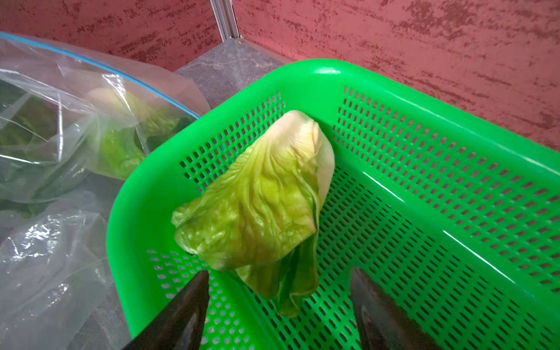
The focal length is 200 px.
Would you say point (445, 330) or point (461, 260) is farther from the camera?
point (461, 260)

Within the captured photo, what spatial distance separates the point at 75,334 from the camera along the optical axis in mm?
199

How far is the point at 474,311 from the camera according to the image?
0.552 ft

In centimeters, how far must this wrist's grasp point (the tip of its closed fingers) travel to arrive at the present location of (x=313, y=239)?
3.3

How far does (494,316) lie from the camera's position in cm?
16.5

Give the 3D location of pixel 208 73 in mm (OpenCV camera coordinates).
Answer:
(-141, -191, 408)

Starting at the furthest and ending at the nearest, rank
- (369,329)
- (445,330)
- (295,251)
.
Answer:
1. (445,330)
2. (295,251)
3. (369,329)

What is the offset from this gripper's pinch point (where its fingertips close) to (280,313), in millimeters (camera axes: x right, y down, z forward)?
(2, 44, 45)

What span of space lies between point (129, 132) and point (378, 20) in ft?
1.063

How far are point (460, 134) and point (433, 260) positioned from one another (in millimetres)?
113

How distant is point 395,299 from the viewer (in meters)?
0.179

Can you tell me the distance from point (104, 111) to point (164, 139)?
0.051 meters

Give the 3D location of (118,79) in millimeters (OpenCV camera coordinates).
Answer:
(-127, -69, 158)

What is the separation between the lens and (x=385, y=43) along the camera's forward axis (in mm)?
278

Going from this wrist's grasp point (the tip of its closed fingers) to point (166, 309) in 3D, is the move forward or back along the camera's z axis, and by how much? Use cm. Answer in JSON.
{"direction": "back", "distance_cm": 2.6}

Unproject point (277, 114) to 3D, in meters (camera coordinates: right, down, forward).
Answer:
(0.001, -0.064, 0.234)

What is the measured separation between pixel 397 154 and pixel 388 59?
16.5 centimetres

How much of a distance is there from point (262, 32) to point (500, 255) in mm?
509

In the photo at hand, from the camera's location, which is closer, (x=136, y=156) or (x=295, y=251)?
(x=295, y=251)

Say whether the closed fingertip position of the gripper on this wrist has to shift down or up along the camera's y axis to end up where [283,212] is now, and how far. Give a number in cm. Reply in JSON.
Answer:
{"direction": "up", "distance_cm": 2.5}

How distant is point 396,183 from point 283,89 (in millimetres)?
160

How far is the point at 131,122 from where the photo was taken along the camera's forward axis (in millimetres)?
168

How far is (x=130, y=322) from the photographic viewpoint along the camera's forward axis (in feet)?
0.368

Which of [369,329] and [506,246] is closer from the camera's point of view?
[369,329]

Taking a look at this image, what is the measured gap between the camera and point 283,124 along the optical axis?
0.626ft

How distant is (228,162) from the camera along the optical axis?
0.222m

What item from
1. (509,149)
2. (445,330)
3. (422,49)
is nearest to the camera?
(509,149)
